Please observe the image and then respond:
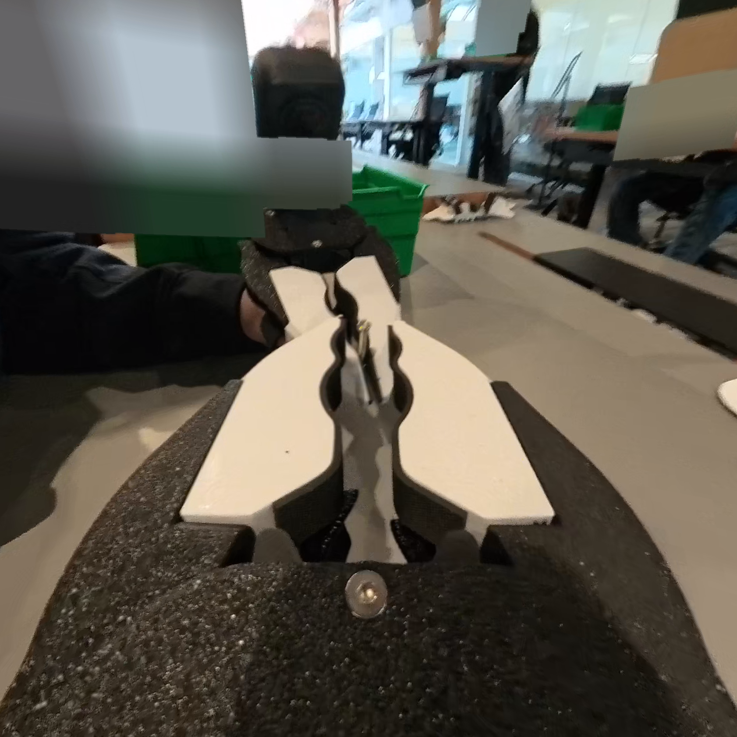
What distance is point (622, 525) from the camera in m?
0.063

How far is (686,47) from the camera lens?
4.260 ft

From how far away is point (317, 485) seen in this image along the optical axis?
2.71 inches

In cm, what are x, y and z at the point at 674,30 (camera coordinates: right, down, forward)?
(118.6, -131.9, 130.6)

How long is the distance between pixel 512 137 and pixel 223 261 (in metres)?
3.381

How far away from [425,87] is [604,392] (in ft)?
13.396

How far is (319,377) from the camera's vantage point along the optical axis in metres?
0.095

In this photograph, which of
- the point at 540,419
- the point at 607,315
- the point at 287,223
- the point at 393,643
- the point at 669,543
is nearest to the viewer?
the point at 393,643

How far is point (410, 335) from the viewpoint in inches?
4.46

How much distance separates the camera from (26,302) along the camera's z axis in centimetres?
25.1

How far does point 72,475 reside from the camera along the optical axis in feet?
0.669

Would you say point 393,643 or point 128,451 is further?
point 128,451

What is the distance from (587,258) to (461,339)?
291mm

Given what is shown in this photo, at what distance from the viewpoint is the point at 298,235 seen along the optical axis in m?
0.208

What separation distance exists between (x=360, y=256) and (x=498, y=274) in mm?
277

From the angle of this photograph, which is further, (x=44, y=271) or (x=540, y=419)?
(x=44, y=271)

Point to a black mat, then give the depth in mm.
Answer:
[674, 294], 379 mm

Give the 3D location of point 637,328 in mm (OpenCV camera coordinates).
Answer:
(248, -39, 326)
